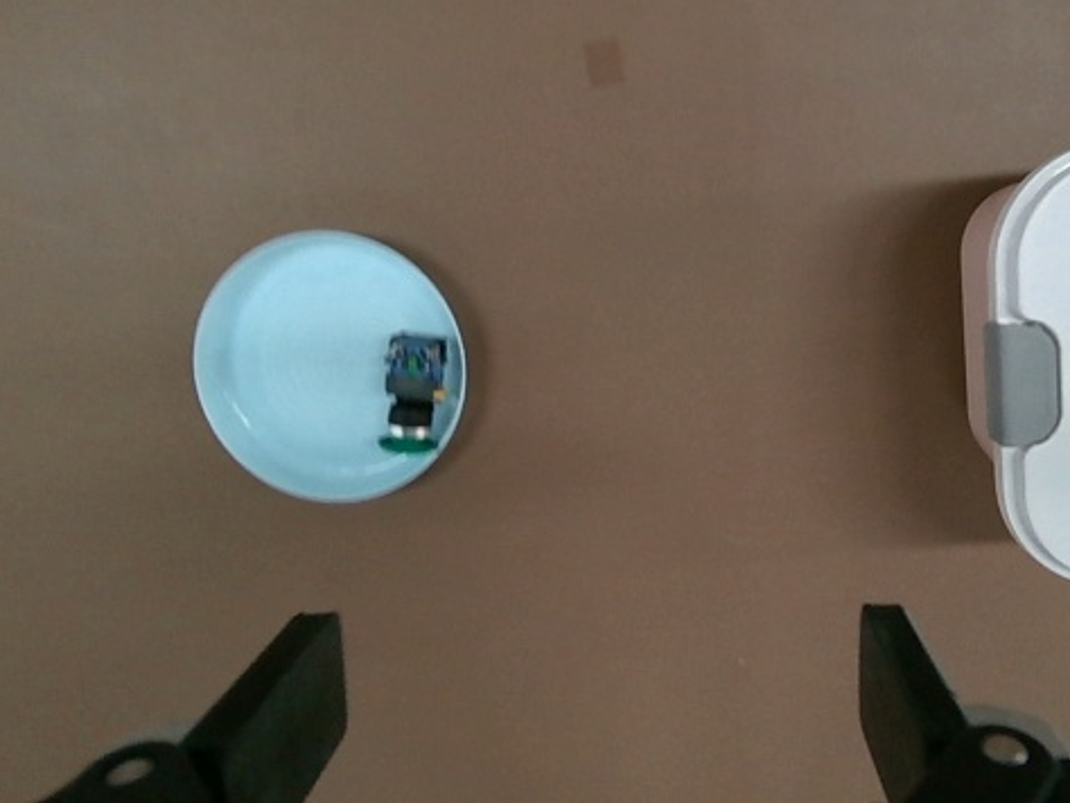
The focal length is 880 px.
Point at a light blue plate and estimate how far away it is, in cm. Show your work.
Location: (301, 316)
Opposite edges: (329, 231), (329, 501)
Apparent size = 501 - 231 = 270 px
Actual size ≈ 18.7 cm
Depth = focal length * actual size / apparent size = 880 * 18.7 / 270 = 60.9 cm
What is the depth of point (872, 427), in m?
0.610
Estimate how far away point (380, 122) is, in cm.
58.3
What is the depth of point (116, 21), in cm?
57.5
